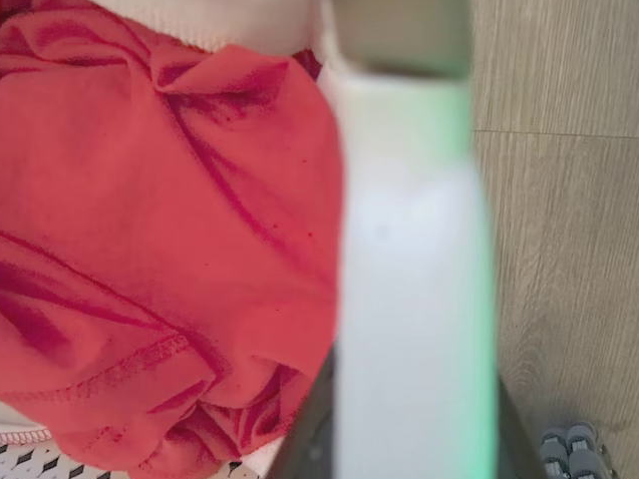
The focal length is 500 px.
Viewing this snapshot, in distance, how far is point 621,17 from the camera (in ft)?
0.925

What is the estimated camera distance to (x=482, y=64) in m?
0.319

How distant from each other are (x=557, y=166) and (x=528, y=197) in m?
0.030

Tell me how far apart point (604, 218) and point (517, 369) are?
14.6 cm

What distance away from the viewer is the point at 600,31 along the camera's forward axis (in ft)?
0.947

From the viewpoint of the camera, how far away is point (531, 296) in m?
0.369

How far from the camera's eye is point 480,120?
0.332m

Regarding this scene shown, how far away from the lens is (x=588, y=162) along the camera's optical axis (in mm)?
320

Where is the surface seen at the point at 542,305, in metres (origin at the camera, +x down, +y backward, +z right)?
(0.053, -0.369, 0.175)

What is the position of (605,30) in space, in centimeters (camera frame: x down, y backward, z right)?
(-13.5, -28.7, 18.3)

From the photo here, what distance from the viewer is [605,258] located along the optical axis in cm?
34.2

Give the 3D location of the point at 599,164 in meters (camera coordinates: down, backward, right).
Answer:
(-0.052, -0.318, 0.195)

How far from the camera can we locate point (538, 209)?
0.342 meters

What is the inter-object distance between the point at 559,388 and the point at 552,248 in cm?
13.0

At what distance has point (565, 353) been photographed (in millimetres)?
380
